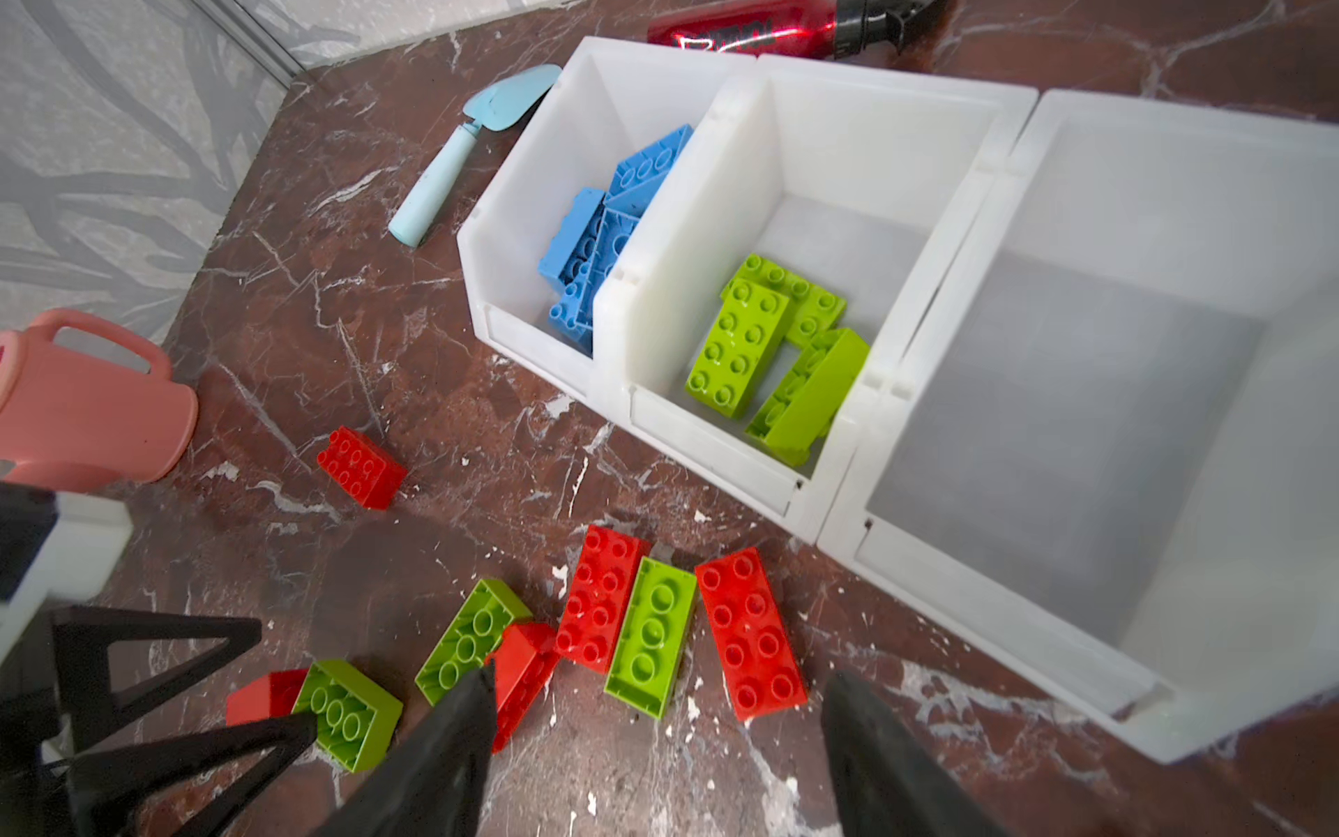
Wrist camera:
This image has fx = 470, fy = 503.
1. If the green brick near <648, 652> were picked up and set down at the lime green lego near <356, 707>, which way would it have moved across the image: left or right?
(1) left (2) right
(1) left
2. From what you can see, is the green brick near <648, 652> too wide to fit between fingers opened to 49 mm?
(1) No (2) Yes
(1) No
